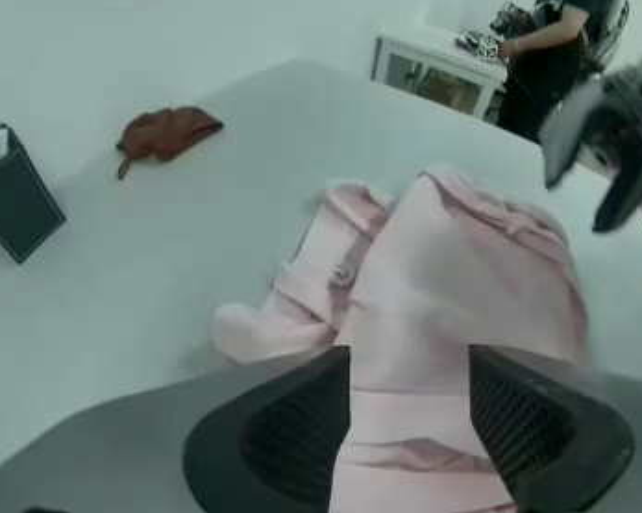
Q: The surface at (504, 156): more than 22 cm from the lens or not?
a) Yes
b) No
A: a) Yes
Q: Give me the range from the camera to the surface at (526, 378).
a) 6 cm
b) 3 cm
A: a) 6 cm
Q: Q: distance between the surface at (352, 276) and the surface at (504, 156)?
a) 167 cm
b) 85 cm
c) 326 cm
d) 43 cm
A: d) 43 cm
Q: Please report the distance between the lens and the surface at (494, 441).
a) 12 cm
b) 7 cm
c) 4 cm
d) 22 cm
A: b) 7 cm
